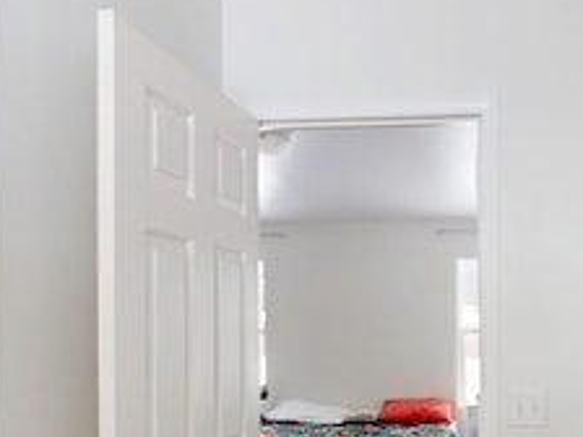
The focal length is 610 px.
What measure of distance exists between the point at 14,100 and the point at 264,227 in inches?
187

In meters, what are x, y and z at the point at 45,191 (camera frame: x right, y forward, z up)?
(-0.45, 1.41, 0.04)

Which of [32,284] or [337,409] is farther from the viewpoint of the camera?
[337,409]

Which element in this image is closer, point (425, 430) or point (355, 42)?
point (355, 42)

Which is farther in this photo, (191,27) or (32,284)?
(191,27)

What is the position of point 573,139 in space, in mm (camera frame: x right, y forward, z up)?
(835, 1698, 242)

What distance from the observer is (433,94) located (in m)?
1.84

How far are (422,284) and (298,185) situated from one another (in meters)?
1.70

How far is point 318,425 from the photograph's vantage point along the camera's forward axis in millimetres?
4937

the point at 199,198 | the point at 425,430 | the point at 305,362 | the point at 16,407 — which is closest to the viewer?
the point at 16,407

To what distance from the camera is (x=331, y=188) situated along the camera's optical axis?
15.3 feet

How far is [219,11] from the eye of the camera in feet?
6.84

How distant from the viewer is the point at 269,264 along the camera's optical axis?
6074 mm

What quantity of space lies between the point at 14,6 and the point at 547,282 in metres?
1.38

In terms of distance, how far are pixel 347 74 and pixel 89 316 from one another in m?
0.99

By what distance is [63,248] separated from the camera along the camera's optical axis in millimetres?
1434

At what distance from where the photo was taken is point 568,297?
166 cm

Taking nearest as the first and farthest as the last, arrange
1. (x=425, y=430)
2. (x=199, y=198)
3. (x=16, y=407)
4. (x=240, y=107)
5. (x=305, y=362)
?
(x=16, y=407), (x=199, y=198), (x=240, y=107), (x=425, y=430), (x=305, y=362)

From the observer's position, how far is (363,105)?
1.90 metres

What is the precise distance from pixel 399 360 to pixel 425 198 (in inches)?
65.5

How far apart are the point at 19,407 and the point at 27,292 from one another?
214mm

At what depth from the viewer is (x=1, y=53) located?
1.34m

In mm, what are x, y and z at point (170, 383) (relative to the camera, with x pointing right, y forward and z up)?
(-232, 1370, -355)
